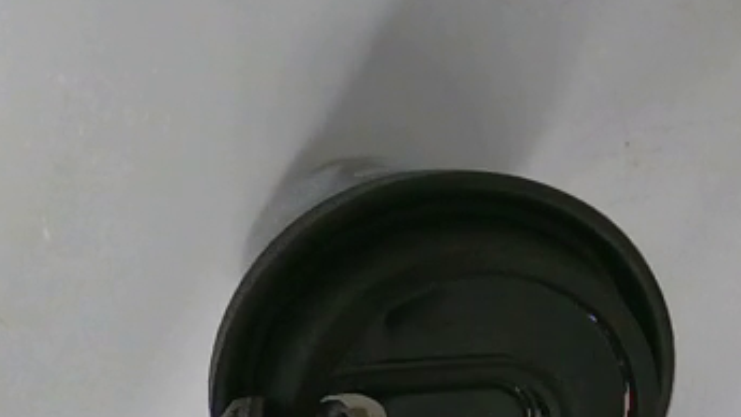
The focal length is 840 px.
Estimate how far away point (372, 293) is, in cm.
13.9
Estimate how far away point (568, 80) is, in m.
0.241
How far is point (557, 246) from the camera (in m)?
0.145
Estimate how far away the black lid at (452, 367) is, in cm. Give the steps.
Physical size: about 8.5 cm
Edge pixels: (210, 372), (670, 364)
Size in pixels = sqrt((670 - 210)^2 + (372 - 364)^2) = 460 px
Distance from the camera = focal length * physical size / size in pixels = 840 * 8.5 / 460 = 15.5 cm
